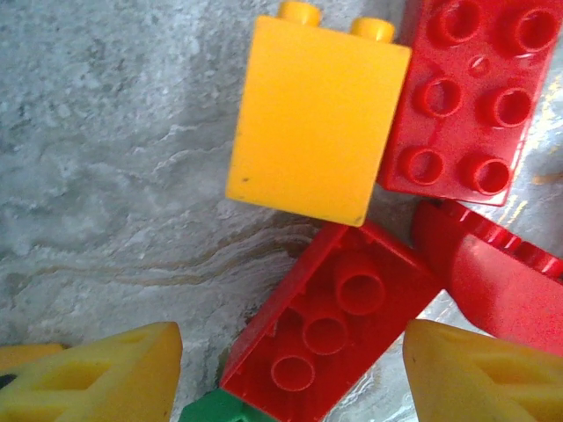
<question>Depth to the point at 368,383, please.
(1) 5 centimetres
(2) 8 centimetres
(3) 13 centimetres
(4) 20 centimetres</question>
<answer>3</answer>
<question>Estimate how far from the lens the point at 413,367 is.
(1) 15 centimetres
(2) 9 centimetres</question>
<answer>2</answer>
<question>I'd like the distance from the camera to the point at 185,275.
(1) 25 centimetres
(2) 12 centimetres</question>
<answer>2</answer>
